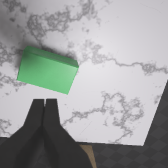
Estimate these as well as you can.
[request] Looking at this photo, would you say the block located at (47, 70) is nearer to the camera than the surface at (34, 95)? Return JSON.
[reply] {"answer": true}
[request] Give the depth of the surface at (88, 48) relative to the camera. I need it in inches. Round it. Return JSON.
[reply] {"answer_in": 7}
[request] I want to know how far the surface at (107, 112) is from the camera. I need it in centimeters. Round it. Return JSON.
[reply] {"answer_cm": 23}
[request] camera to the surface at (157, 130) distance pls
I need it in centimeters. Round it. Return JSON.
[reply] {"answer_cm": 27}
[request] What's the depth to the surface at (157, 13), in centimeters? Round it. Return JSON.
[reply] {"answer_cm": 16}
